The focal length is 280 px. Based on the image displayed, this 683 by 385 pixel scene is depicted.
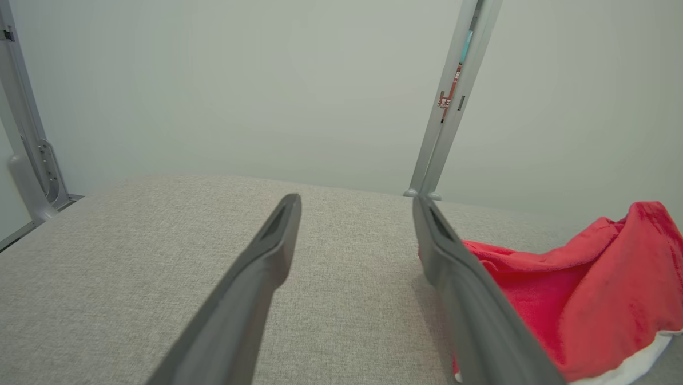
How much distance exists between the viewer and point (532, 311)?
0.688 feet

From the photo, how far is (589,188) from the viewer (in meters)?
0.752

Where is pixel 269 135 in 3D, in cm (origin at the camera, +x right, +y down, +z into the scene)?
(-18.0, -14.5, 70.2)

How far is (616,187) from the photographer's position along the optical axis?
748 mm

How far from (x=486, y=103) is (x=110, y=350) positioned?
758 millimetres

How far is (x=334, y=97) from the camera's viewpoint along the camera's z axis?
653mm

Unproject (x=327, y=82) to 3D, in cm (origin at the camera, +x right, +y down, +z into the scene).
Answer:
(-3.1, -25.4, 63.9)

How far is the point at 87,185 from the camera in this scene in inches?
30.97

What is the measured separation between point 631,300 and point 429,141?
1.710 ft

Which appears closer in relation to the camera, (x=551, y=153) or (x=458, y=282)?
(x=458, y=282)

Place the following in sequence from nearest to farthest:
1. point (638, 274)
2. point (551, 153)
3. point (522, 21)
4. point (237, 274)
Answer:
point (237, 274) → point (638, 274) → point (522, 21) → point (551, 153)

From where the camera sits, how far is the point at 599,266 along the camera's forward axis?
0.765 feet

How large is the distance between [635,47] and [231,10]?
0.901 meters

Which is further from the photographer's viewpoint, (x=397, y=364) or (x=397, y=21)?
(x=397, y=21)

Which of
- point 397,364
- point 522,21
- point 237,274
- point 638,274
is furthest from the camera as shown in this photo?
point 522,21

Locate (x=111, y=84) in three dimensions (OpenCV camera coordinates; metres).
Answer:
(-0.551, -0.259, 0.650)

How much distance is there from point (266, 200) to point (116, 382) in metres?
0.235

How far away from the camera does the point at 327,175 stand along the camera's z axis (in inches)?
29.55

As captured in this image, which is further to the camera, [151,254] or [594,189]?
[594,189]

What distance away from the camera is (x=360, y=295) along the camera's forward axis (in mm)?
251

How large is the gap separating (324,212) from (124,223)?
225 mm

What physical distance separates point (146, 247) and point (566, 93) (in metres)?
0.862

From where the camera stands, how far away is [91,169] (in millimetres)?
763
